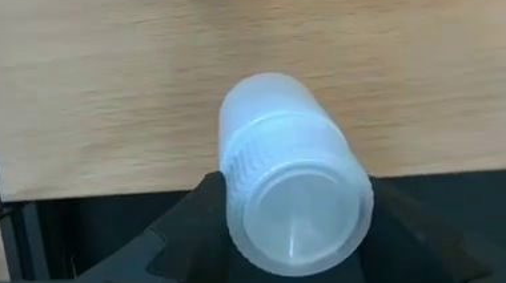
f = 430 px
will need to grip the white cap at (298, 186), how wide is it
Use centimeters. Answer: 2.8
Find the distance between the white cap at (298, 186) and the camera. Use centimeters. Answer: 8.7
